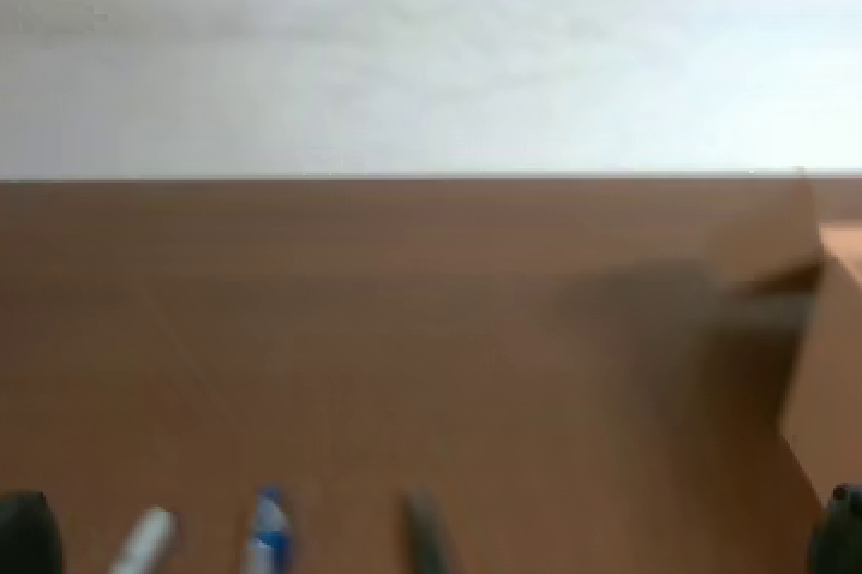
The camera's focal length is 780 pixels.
Would rotating the camera to the left push the blue pen near (267, 551) further from the centre of view? no
After spinning the image a half circle, would the blue pen near (267, 551) lie left or right of centre? right
